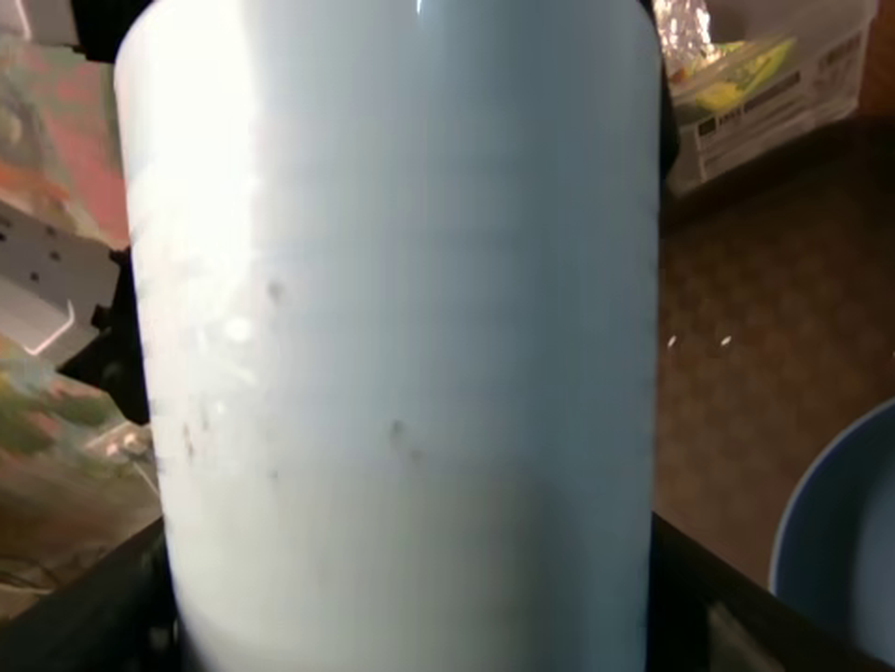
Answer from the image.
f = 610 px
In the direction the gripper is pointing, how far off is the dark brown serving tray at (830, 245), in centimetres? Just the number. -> 24.1
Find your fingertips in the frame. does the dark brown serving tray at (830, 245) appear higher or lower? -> higher
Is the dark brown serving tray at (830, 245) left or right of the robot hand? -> right
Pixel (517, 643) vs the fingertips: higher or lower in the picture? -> lower
